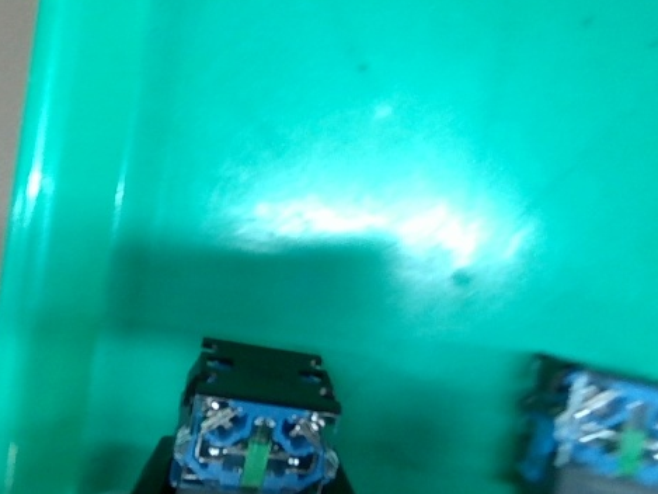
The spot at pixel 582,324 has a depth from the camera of 6.5 in.
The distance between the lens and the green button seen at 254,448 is 4.5 in.
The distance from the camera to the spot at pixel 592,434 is 5.5 in.
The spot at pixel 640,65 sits 6.6 in from the camera.
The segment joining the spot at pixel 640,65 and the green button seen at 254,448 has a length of 6.0 in.
